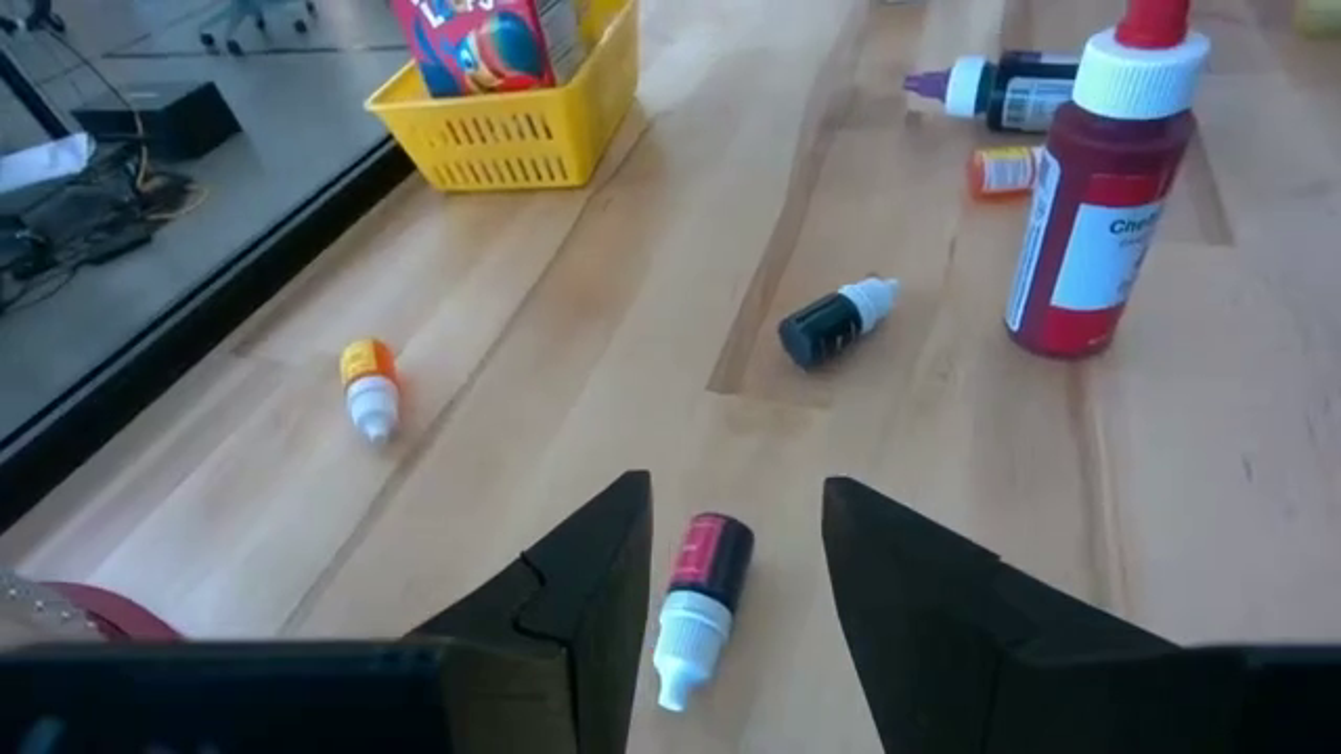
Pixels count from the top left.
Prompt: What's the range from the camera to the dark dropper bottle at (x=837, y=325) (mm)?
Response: 226 mm

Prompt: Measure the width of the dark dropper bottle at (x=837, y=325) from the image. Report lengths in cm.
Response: 2 cm

